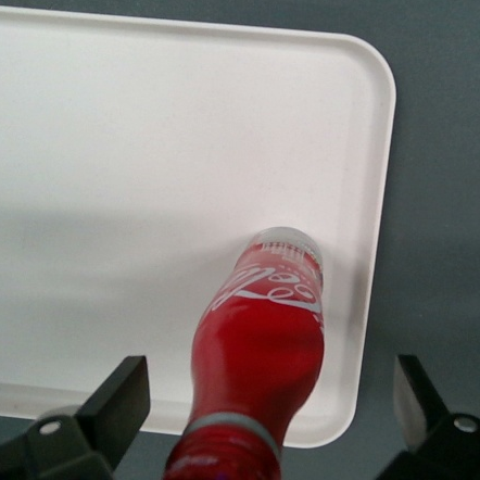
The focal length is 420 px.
my fingertips and the small slim red coke bottle at (x=267, y=329): how far apart, in cm?
1.7 centimeters
